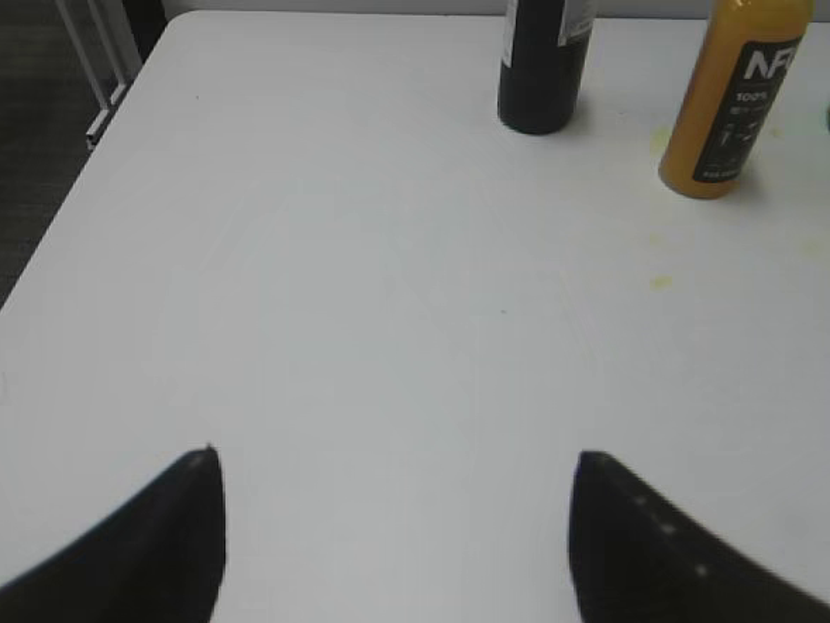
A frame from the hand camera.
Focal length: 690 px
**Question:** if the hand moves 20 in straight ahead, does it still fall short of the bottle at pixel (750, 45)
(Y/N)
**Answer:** N

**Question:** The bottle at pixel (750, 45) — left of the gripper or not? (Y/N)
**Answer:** N

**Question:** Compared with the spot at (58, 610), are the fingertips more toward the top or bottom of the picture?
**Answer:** top

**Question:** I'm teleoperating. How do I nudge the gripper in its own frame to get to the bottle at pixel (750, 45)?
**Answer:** right by 8.0 in, up by 3.0 in and forward by 12.7 in

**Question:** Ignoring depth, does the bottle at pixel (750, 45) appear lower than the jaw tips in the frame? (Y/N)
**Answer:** N

